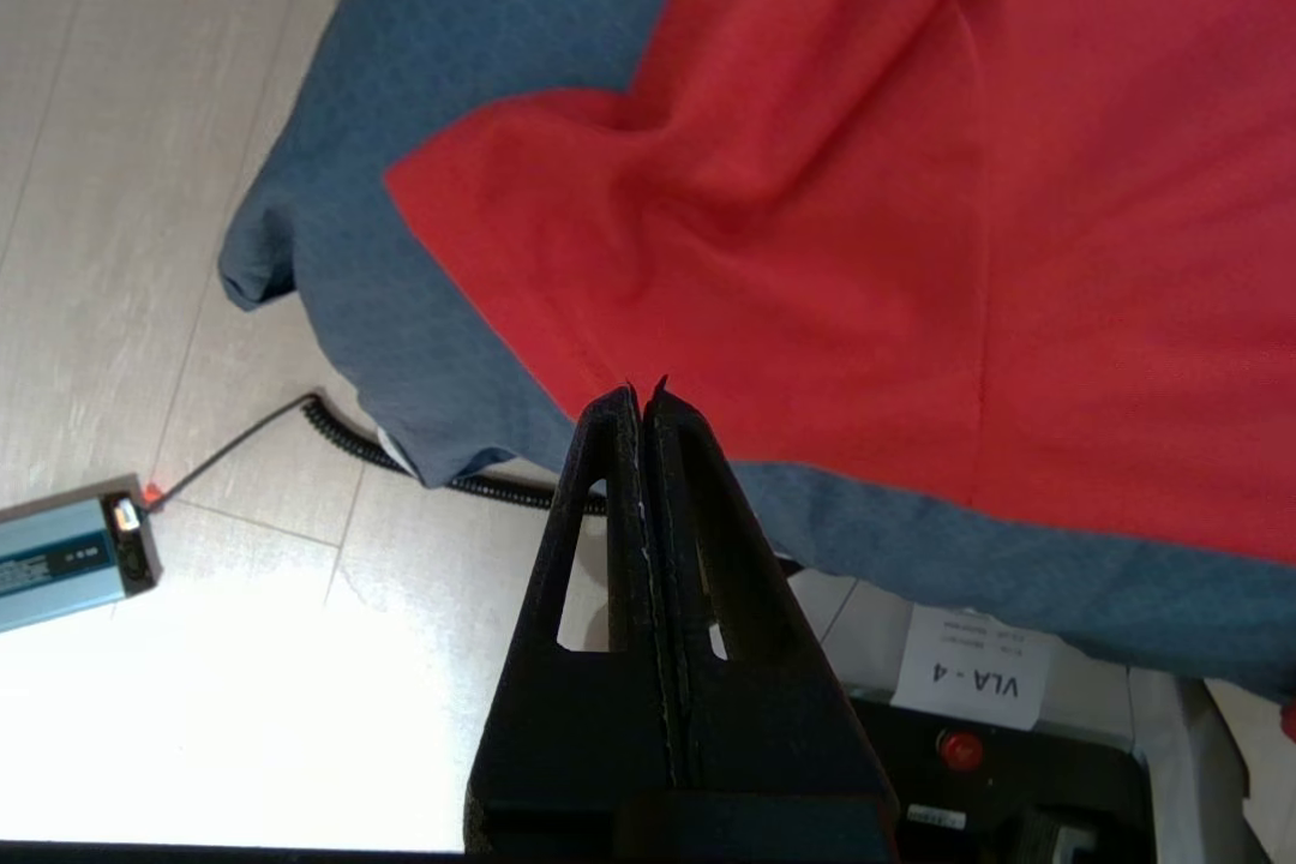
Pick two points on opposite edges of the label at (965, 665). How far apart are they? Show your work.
True size ~ 10.3 cm
Opposite edges: (905, 653), (1047, 683)
Size in the image = sqrt((1047 - 905)**2 + (683 - 653)**2) = 145 px
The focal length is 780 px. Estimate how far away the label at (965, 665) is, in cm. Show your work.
Depth = focal length * true size / size in the image = 780 * 10.3 / 145 = 55.4 cm
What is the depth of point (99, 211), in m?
0.79
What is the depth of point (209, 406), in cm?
79.2
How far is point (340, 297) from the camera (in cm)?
25.7
